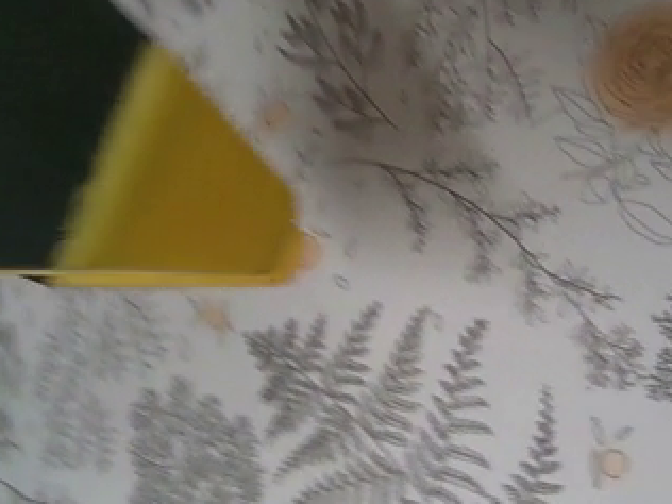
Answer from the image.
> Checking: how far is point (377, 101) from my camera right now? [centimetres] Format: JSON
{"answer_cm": 29.4}
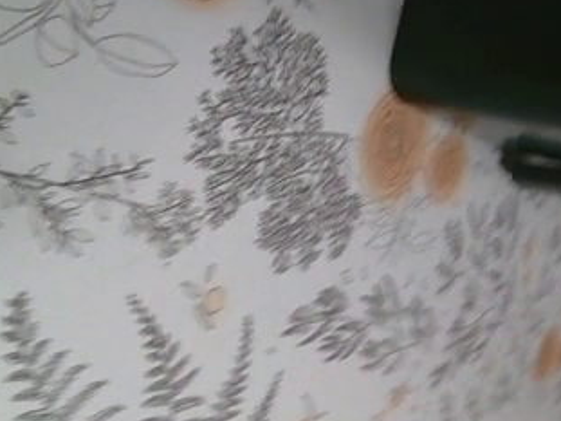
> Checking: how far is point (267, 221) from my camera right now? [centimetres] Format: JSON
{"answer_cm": 20.4}
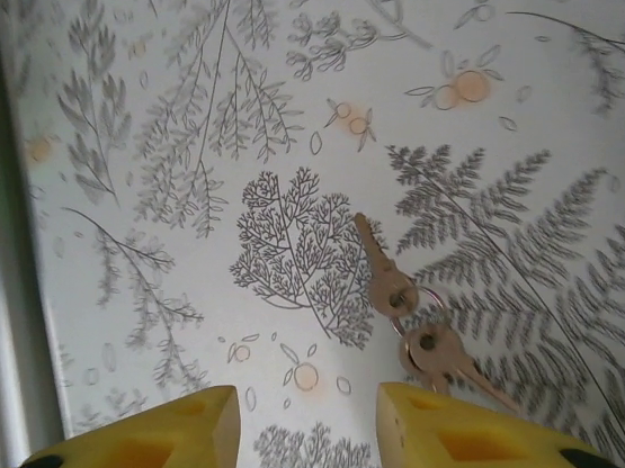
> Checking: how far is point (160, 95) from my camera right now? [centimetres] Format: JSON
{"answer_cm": 19.6}
